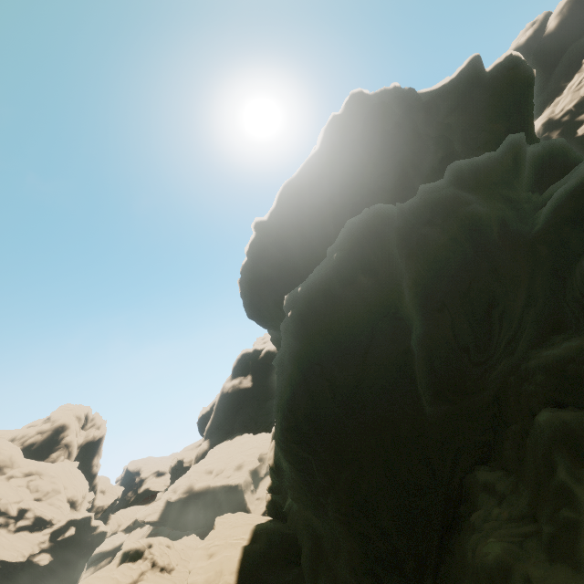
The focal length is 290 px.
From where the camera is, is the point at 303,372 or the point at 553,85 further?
the point at 553,85

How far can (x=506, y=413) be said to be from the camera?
1323cm

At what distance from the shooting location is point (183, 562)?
128 feet

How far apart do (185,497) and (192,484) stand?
2918 mm

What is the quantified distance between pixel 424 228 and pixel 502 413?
30.9 ft

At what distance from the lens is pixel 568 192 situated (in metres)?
12.1

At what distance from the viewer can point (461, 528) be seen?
45.1 ft

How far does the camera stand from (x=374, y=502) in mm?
13953

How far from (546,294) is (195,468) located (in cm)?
8437

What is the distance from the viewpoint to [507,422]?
13.5 meters

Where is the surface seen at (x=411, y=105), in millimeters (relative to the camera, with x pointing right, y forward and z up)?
(14640, 35625, 22767)

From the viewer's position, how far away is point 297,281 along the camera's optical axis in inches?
1574

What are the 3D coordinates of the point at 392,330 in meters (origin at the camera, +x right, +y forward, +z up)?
(5.60, 16.20, -2.15)

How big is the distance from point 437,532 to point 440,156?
117 ft

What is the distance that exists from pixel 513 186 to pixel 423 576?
21.9m

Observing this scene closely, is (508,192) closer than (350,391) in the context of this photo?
No

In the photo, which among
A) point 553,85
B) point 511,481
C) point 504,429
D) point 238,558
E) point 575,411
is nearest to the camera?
point 575,411

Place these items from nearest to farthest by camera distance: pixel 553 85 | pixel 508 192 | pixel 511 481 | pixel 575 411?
pixel 575 411 < pixel 511 481 < pixel 508 192 < pixel 553 85

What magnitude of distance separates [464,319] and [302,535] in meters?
21.4

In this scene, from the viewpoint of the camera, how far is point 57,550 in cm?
5641

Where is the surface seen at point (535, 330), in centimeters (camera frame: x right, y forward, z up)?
(1164, 1398, -186)

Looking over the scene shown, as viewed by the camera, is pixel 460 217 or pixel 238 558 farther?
pixel 238 558

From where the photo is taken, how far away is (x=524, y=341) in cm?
1373
